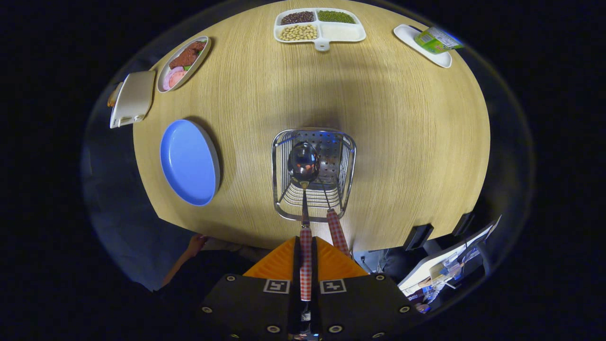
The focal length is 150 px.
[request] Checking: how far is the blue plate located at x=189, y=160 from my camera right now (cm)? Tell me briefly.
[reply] Maybe 27.1 cm.
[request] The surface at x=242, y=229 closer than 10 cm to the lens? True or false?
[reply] False
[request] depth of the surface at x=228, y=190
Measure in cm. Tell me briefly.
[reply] Close to 29.3 cm.
